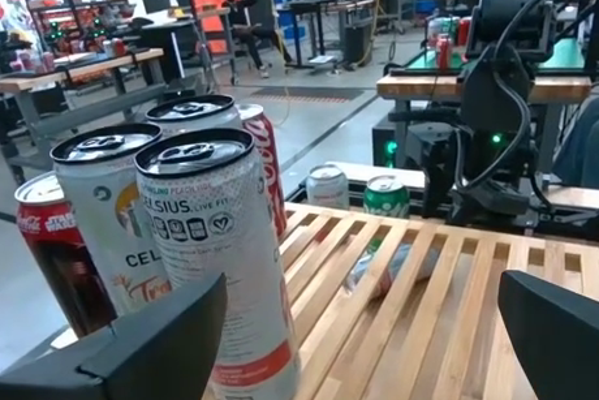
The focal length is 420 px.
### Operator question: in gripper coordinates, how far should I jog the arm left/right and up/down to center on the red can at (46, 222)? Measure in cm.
left: 17.2 / down: 2.8

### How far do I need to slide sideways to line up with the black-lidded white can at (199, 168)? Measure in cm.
left: 6.2

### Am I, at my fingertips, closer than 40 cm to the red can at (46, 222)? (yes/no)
yes

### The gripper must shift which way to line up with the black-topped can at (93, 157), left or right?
left

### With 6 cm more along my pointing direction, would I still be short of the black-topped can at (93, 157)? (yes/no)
yes

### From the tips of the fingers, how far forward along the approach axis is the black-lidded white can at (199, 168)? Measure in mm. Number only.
71

